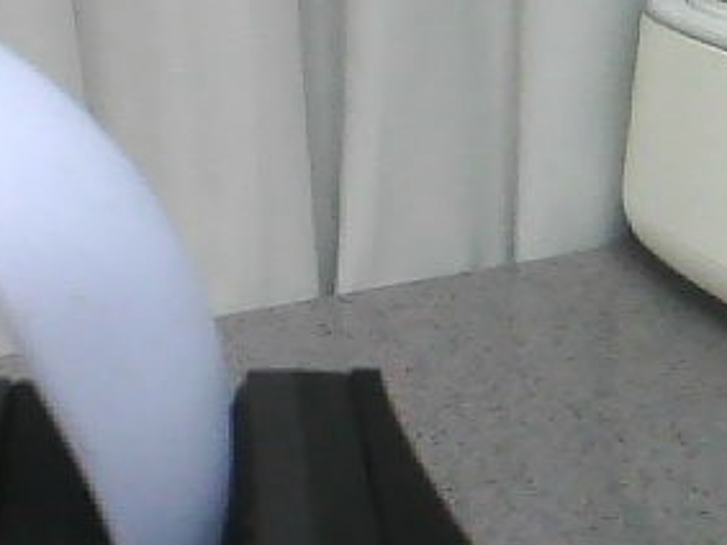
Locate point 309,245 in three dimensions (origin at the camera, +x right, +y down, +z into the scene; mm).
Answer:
(-34, -17, 807)

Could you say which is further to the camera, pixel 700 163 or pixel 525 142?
pixel 525 142

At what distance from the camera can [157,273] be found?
0.105m

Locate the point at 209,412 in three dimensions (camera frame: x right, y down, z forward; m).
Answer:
(-0.013, 0.012, 0.105)

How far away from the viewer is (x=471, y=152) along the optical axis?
825mm

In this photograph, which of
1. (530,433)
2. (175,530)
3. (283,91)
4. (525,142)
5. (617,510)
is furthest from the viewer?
(525,142)

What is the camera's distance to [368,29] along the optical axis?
750mm

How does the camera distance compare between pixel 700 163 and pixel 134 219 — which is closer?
pixel 134 219

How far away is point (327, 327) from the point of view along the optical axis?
0.788 metres

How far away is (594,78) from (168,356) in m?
0.745

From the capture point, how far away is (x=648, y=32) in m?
0.782

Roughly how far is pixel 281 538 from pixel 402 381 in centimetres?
63.7

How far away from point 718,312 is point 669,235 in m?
0.053

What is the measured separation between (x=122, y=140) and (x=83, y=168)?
666 millimetres

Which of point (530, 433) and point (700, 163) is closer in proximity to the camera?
point (530, 433)

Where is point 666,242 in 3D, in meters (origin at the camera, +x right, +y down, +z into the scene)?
(0.179, -0.019, 0.799)

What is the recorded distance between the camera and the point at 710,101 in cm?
73.7

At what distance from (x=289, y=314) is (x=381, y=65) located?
16.6cm

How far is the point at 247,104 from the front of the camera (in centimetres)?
74.8

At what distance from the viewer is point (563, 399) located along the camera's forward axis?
72.0cm

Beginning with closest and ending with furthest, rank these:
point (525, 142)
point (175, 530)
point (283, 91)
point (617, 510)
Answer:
1. point (175, 530)
2. point (617, 510)
3. point (283, 91)
4. point (525, 142)

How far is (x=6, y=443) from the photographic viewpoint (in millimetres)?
104

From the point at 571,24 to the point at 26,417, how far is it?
0.729 metres
